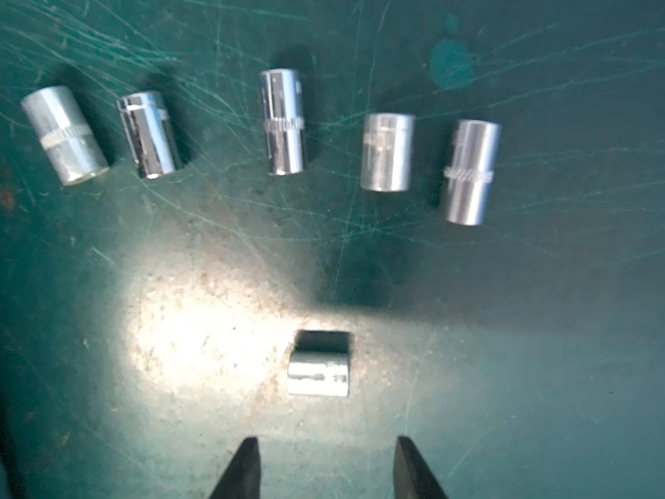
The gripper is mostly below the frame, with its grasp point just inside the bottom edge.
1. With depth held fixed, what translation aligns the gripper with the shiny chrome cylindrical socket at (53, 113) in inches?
left: 2.8 / up: 2.8
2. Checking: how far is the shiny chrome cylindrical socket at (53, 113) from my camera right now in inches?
4.2
